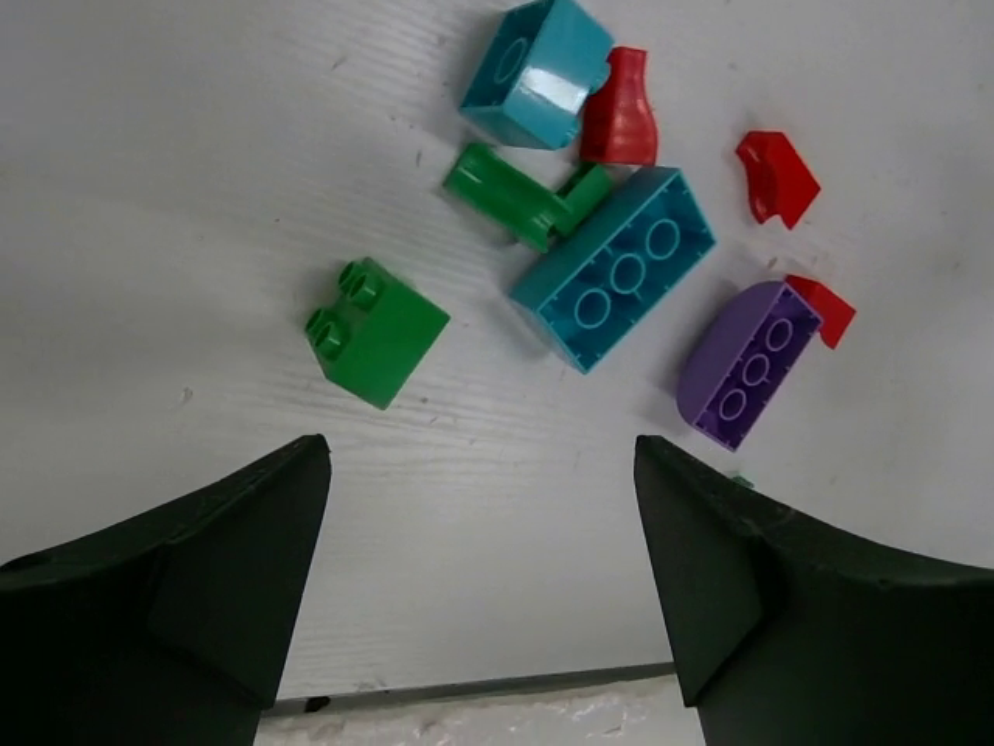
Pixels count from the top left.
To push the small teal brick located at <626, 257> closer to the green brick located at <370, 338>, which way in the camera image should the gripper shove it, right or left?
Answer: left
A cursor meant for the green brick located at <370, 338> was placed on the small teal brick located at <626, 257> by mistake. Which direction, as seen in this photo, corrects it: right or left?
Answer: left
